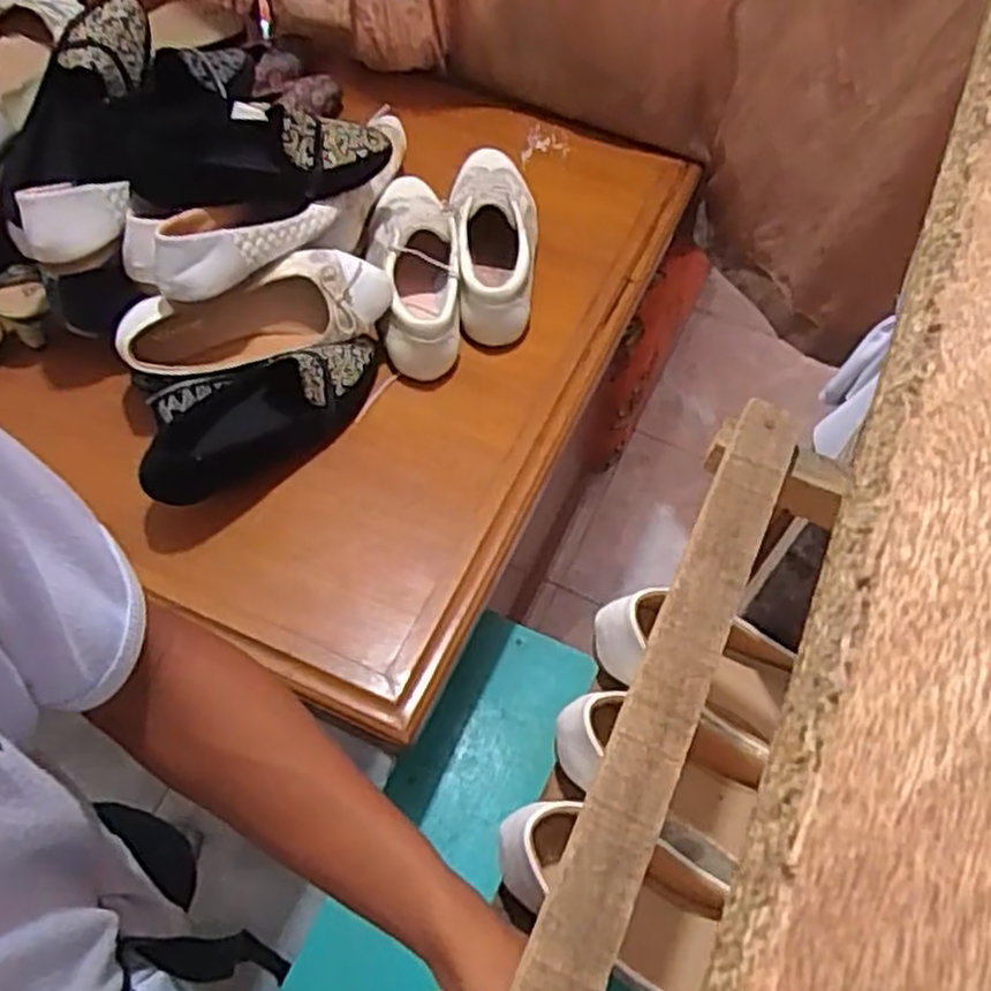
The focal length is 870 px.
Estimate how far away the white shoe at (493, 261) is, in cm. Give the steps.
Opposite edges: (485, 148), (505, 348)
Real size across the view ≈ 20.8 cm
Size in pixels = √((505 - 485)² + (348 - 148)²) = 201 px
Depth = focal length · real size / size in pixels = 870 · 20.8 / 201 = 90.0 cm
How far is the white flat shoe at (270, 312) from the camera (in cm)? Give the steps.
Opposite edges: (114, 342), (390, 283)
Real size across the view ≈ 25.1 cm
Size in pixels = √((390 - 114)² + (342 - 283)²) = 282 px
Depth = focal length · real size / size in pixels = 870 · 25.1 / 282 = 77.4 cm
